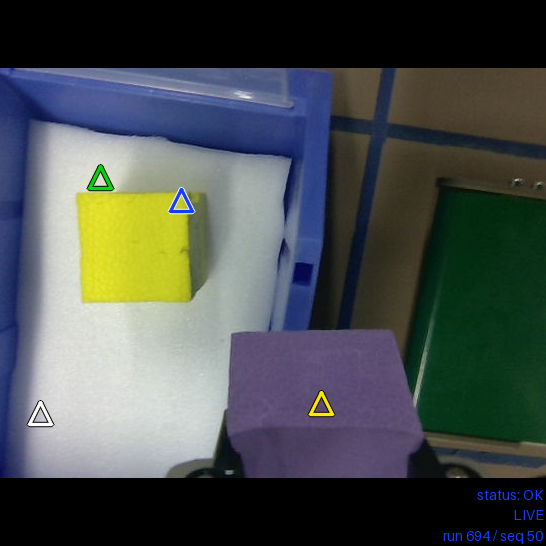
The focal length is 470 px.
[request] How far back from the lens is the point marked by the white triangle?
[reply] Roughly 330 millimetres.
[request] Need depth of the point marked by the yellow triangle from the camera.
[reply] That's 130 millimetres.
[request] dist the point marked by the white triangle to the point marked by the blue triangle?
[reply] The distance is about 197 millimetres.
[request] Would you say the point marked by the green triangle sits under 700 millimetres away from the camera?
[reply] Yes.
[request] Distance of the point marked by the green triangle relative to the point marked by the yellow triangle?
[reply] That's roughly 237 millimetres.
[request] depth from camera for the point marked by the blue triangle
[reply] Roughly 246 millimetres from the viewpoint.
